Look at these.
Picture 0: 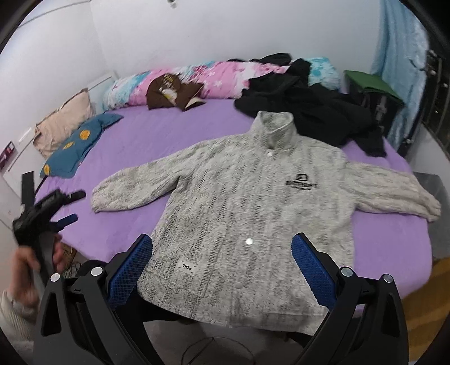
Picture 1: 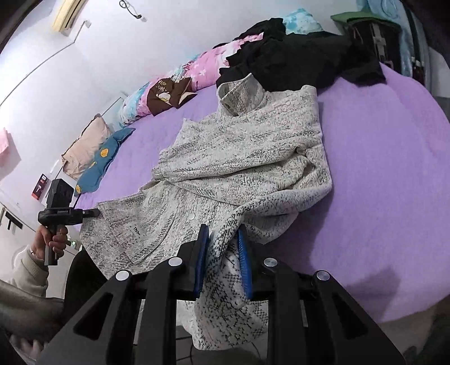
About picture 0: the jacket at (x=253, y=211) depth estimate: 44.1 centimeters.
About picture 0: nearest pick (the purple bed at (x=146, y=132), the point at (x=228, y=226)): The point at (x=228, y=226).
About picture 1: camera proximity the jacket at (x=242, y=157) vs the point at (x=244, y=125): The jacket at (x=242, y=157).
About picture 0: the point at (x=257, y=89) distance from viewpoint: 84.9 centimeters.
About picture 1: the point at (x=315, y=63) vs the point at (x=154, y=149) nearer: The point at (x=315, y=63).
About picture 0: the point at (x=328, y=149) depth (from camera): 50.6 centimeters.
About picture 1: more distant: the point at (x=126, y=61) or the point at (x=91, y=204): The point at (x=126, y=61).
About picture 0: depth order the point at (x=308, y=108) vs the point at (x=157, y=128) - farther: The point at (x=157, y=128).
